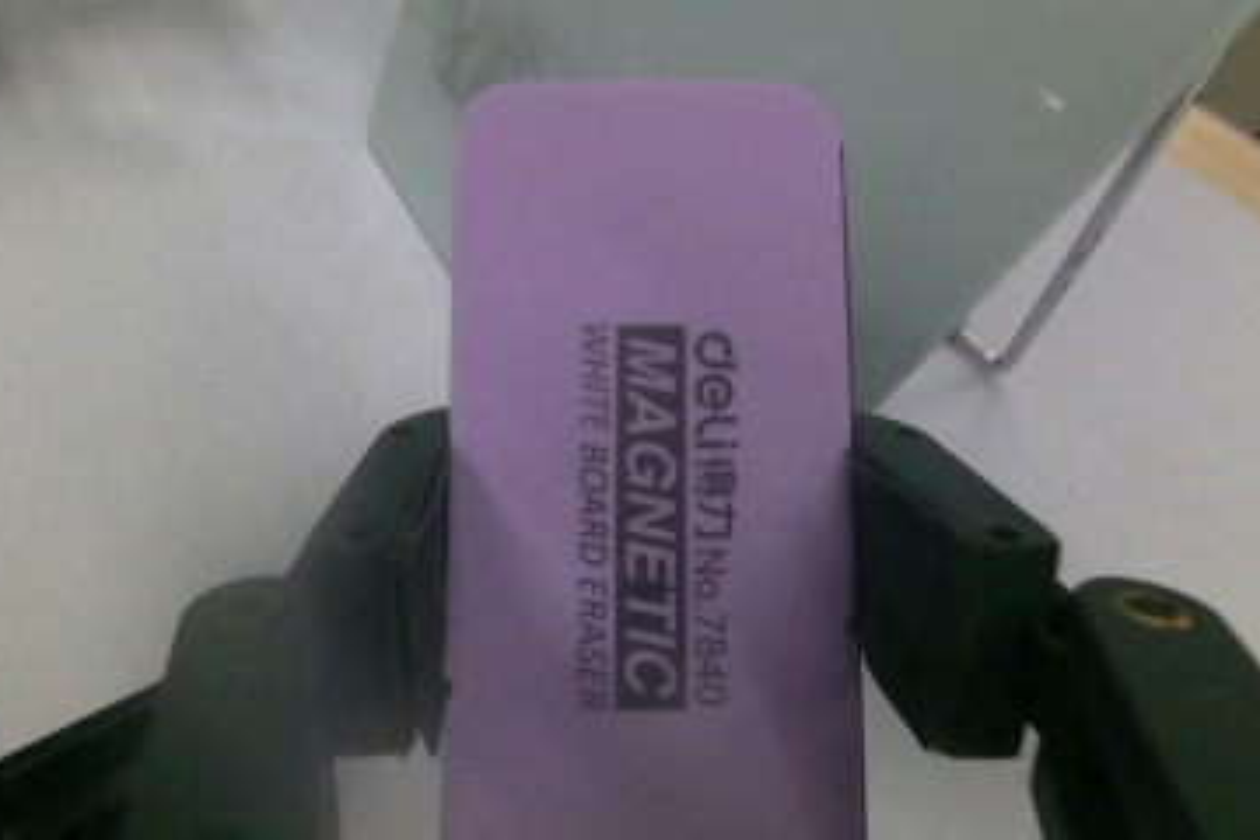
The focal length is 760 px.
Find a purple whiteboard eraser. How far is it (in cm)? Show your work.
Position in the image: (652, 722)
Edge pixels: (453, 462), (845, 462)
Apparent span = 845 - 453 = 392 px
Actual span ≈ 4.4 cm
Depth = focal length × actual span / apparent span = 760 × 4.4 / 392 = 8.5 cm
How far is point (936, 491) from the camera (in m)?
0.075
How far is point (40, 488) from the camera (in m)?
0.198
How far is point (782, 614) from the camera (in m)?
0.084
